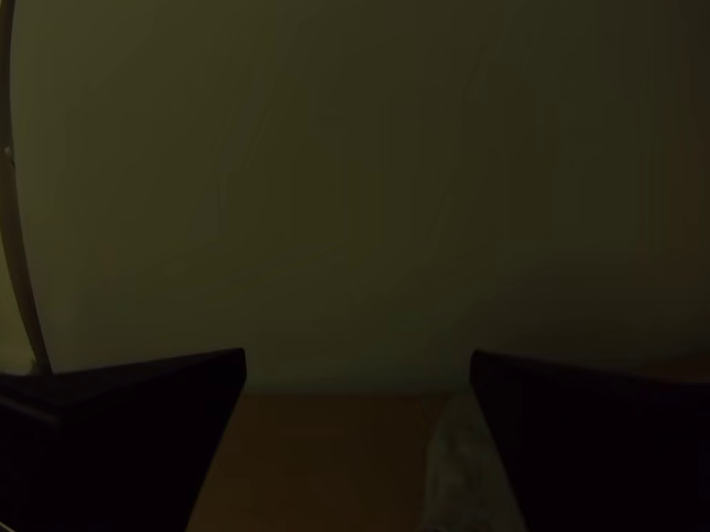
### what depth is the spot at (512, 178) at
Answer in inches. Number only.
18.5

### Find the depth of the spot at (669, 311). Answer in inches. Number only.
20.7

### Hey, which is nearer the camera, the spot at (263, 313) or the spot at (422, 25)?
spot at (422, 25)

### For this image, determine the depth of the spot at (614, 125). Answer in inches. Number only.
17.3

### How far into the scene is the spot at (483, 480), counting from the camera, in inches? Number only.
14.3

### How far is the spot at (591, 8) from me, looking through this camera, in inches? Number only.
15.0

